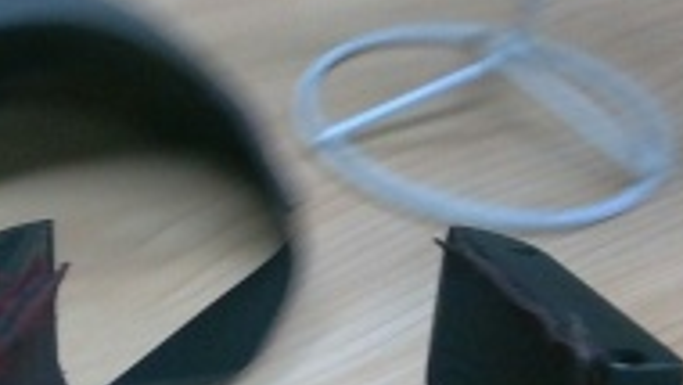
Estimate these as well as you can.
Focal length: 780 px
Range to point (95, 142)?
approx. 29.1 centimetres
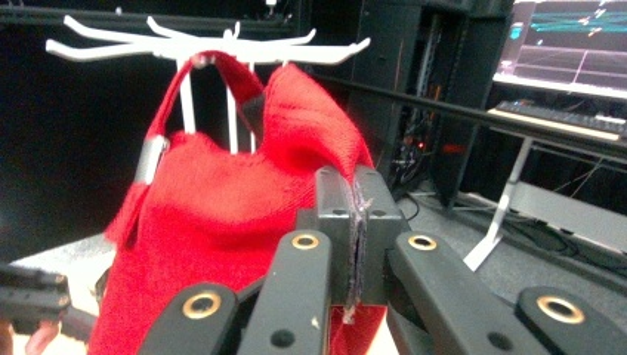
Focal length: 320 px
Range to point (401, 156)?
approx. 192.2 centimetres
